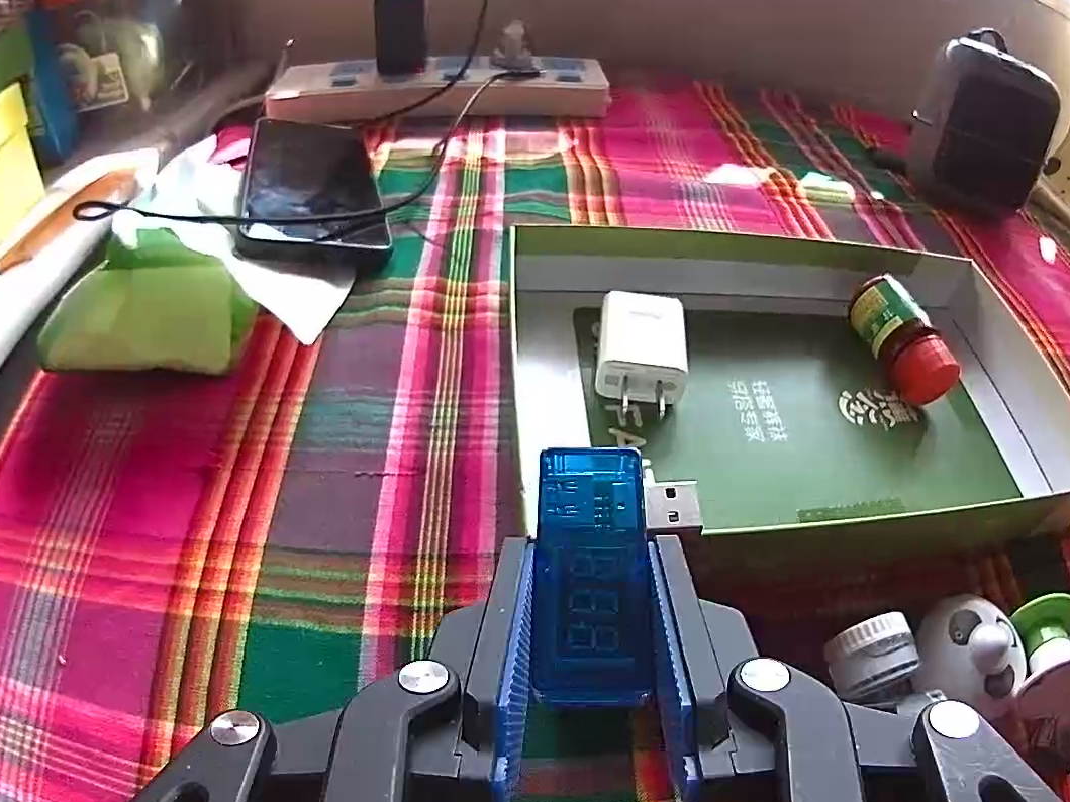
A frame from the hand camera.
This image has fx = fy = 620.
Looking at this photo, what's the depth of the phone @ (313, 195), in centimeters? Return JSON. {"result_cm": 28}
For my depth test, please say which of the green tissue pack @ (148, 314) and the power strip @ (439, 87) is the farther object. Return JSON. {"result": "power strip"}
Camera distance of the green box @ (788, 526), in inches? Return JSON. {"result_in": 6}
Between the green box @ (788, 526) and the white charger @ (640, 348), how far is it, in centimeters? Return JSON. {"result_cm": 9}
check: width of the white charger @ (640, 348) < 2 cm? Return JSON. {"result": false}
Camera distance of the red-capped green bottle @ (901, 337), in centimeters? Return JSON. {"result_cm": 24}
